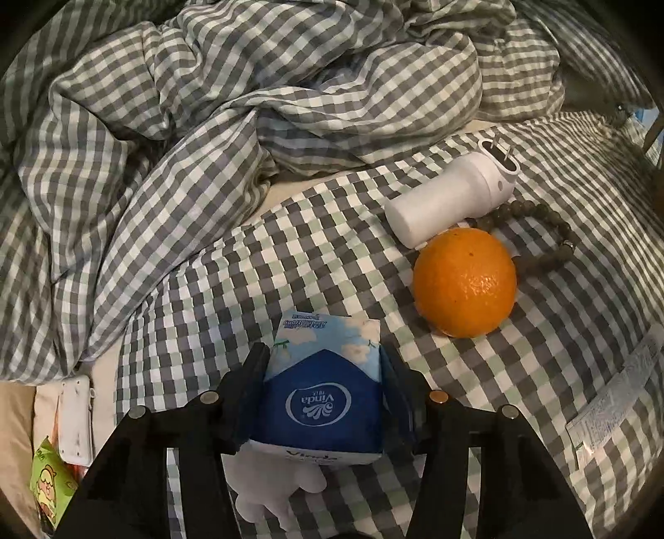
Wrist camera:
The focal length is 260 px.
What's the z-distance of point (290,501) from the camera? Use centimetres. 9.5 cm.
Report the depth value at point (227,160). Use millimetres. 162 mm.
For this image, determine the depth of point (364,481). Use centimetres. 9.5 cm.
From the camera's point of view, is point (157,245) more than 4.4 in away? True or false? True.
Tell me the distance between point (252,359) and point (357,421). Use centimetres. 4.9 cm.
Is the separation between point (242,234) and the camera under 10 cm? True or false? False.
